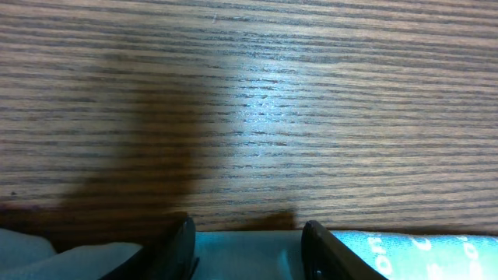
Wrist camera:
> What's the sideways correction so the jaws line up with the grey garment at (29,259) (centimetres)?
Left 7.3 cm
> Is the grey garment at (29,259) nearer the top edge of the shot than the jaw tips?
No
